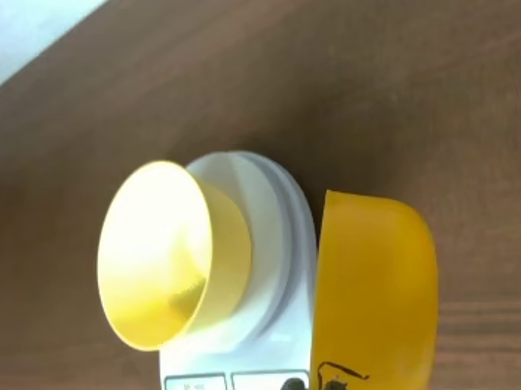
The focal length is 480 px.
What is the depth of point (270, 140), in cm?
37.4
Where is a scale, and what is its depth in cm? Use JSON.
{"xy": [226, 364], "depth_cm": 33.8}
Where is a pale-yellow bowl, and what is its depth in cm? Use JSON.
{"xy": [172, 260], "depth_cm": 35.8}
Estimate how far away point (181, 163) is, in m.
0.434
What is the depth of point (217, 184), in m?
0.340
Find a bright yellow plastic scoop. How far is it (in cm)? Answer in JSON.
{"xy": [377, 279], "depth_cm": 10.9}
